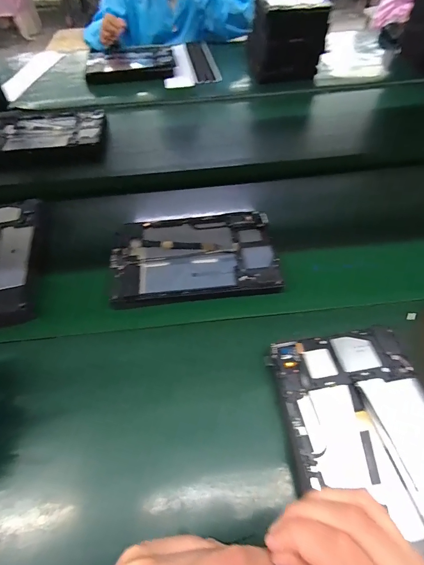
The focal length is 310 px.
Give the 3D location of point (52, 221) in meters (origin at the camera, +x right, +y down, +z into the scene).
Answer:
(-0.268, -0.101, 0.523)

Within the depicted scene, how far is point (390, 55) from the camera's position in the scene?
0.96 metres

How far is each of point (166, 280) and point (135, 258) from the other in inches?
2.52

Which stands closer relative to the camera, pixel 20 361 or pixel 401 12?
pixel 20 361

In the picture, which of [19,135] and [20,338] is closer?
[20,338]

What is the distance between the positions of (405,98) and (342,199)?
316 millimetres

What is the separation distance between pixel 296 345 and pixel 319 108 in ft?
2.49

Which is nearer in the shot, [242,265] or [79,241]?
[242,265]

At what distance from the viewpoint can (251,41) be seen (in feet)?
2.98

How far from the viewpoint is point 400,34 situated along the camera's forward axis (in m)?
0.91

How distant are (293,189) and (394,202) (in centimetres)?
25.1

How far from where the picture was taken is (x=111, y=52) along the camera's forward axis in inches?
36.19

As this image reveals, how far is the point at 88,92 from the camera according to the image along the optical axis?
0.91m

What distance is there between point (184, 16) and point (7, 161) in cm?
79.9

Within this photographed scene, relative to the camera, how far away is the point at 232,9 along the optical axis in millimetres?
966

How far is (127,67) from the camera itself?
0.91 metres

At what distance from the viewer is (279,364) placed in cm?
35.3

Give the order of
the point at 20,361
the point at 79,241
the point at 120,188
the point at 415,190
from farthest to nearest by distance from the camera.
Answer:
the point at 415,190, the point at 120,188, the point at 79,241, the point at 20,361

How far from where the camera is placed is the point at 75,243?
57.5 cm

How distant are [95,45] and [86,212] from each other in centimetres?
72.9

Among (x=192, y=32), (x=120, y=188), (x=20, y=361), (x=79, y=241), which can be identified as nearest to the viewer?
(x=20, y=361)

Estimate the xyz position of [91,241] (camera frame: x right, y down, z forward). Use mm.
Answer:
(-235, -80, 610)

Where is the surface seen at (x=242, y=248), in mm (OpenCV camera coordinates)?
(45, -50, 466)
